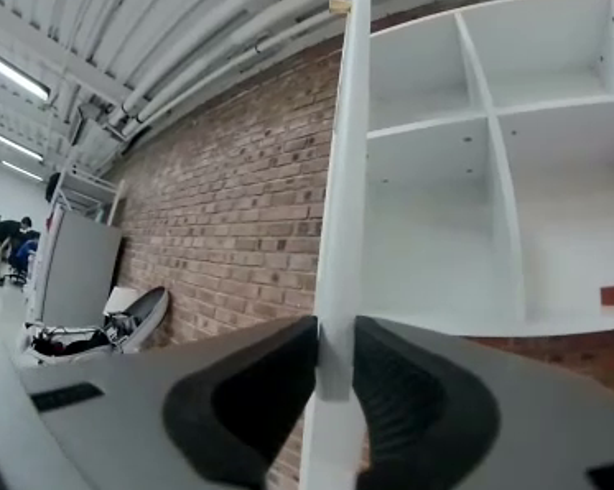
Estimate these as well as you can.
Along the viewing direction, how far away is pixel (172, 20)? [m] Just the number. 1.26
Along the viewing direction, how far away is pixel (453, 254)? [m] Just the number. 0.50
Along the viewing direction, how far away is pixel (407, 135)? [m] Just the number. 0.39
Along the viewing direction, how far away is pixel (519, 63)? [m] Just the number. 0.39
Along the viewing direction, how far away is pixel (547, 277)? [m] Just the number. 0.38
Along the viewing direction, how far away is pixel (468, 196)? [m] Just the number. 0.50
